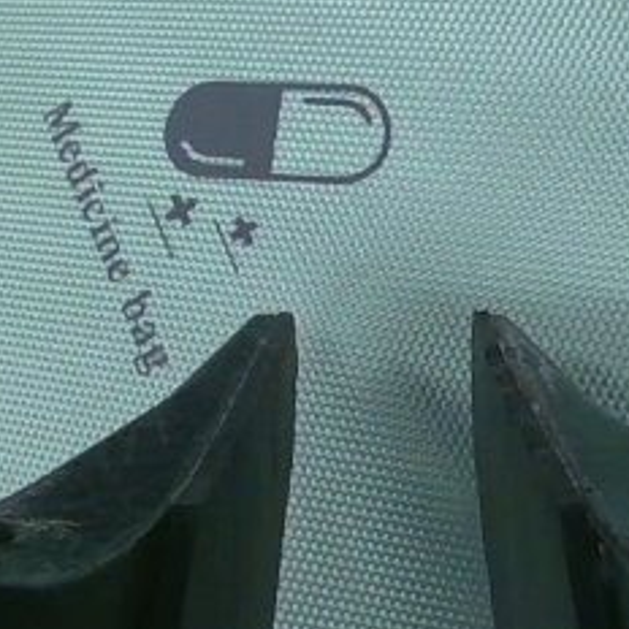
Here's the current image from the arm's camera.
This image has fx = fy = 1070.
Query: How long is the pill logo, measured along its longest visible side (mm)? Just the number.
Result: 39
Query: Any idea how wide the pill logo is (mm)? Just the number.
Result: 16
